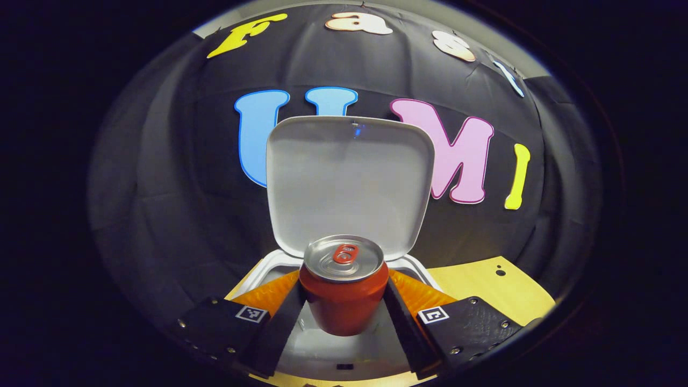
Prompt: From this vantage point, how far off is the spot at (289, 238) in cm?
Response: 20.7

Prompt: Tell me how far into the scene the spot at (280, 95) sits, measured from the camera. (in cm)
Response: 35.5

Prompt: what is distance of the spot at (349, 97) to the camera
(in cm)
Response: 37.0

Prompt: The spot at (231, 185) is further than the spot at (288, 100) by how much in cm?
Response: 7.8

